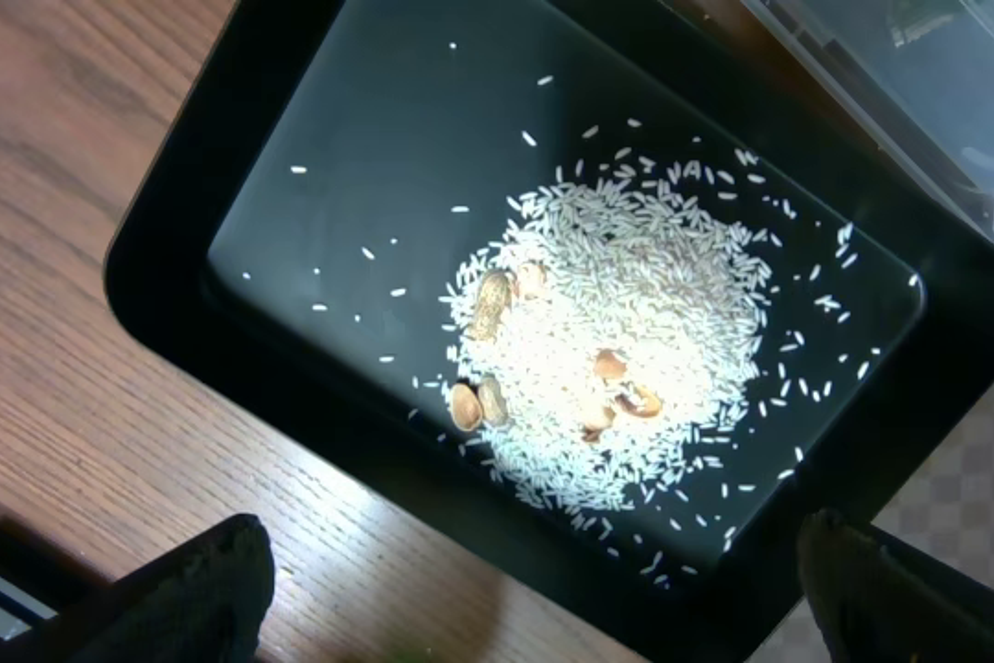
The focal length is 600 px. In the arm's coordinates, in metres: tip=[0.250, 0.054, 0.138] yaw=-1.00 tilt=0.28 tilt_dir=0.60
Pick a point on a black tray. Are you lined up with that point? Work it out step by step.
Black tray: at (409, 111)
Going straight down, the gripper lands at: (531, 352)
Error right in the image: about -0.047 m
Error up in the image: about 0.091 m
Image right, in the arm's axes = (cos(yaw), sin(yaw)) = (cos(-1.00), sin(-1.00)) = (0.540, -0.841)
Image up, in the arm's axes = (-sin(yaw), cos(yaw)) = (0.841, 0.540)
Move = error right * image right + error up * image up = -0.047 * (0.540, -0.841) + 0.091 * (0.841, 0.540) = (0.051, 0.089) m
Target = tip + move = (0.250, 0.054) + (0.051, 0.089) = (0.301, 0.143) m
Distance to move = sqrt(0.051^2 + 0.089^2) = 0.103 m
Lined up (within 0.02 m)? 0.103 >= 0.02, so no
